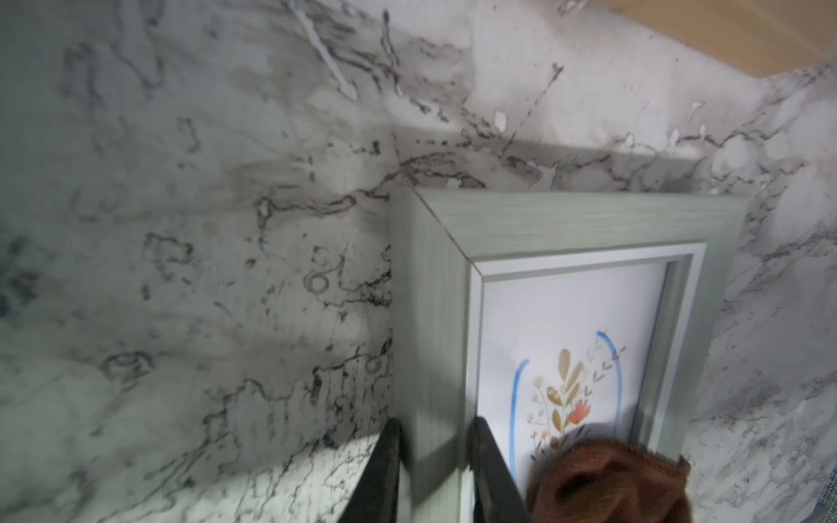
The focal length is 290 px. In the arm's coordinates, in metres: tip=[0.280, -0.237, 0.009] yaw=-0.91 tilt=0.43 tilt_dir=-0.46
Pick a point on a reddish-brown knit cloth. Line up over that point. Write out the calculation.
Reddish-brown knit cloth: at (608, 482)
Spot straight below the gripper: (419, 417)
Error right in the image ≈ 0.073 m
Error up in the image ≈ -0.036 m
Image right, in the arm's axes = (cos(yaw), sin(yaw)) = (cos(-0.91), sin(-0.91)) = (0.614, -0.790)
Image up, in the arm's axes = (-sin(yaw), cos(yaw)) = (0.790, 0.614)
Move = error right × image right + error up × image up = 0.073 × (0.614, -0.790) + (-0.036) × (0.790, 0.614) = (0.016, -0.080) m
New position = tip + move = (0.280, -0.237) + (0.016, -0.080) = (0.296, -0.317) m
Length of the move = √(0.016² + (-0.080)²) = 0.082 m
Lined up to begin with (within 0.02 m)? 0.082 ≥ 0.02, so no
